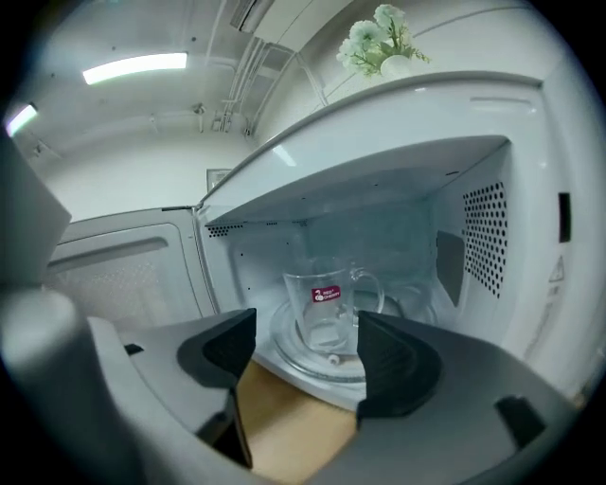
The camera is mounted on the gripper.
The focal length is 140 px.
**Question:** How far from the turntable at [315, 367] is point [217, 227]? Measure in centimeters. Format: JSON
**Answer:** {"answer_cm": 22.4}

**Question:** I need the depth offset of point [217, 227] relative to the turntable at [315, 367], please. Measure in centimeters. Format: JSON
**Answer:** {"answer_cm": 6.4}

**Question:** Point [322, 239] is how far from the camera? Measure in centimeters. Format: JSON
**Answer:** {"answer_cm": 37.3}

